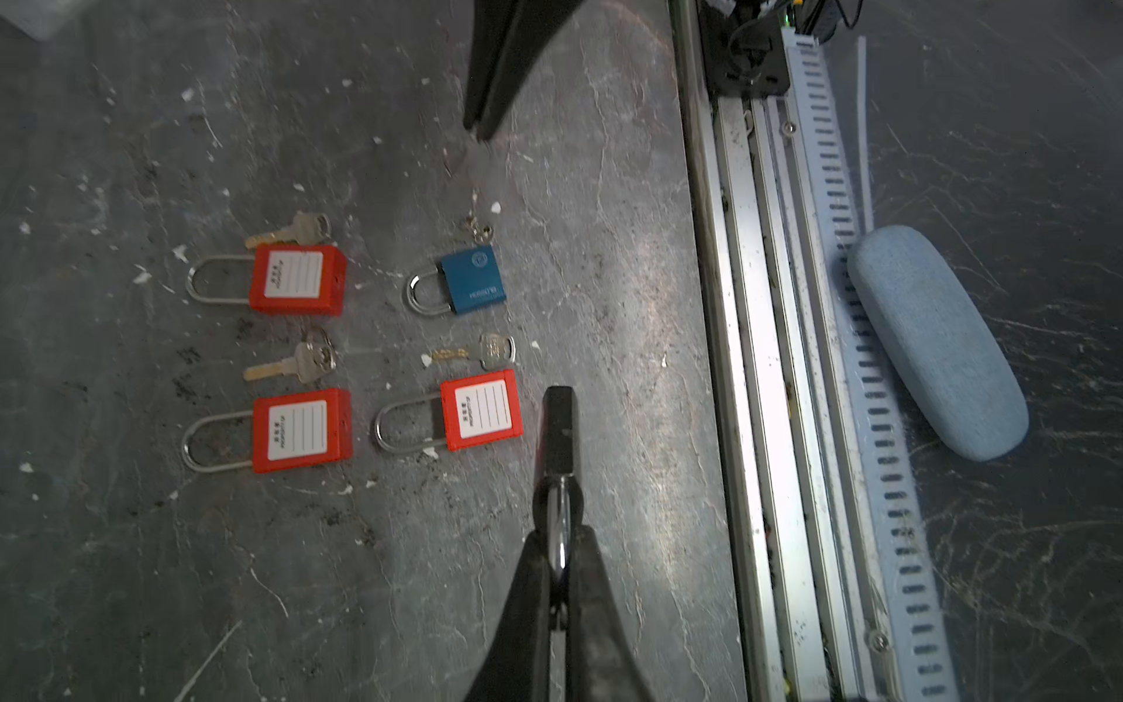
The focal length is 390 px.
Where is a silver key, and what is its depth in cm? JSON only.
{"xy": [310, 364], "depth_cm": 24.5}
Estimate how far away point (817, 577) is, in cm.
26.1
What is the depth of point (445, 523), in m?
0.24
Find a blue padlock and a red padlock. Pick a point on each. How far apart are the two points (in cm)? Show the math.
Blue padlock: pixel (469, 269), depth ≈ 25.9 cm
Red padlock: pixel (298, 284), depth ≈ 23.8 cm
Difference in the image plane ≈ 10.0 cm
Depth difference = 25.9 − 23.8 = 2.1 cm
Distance = √(difference in the image plane² + depth difference²) = √(10.0² + 2.1²) = 10.2 cm
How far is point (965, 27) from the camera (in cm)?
38.1
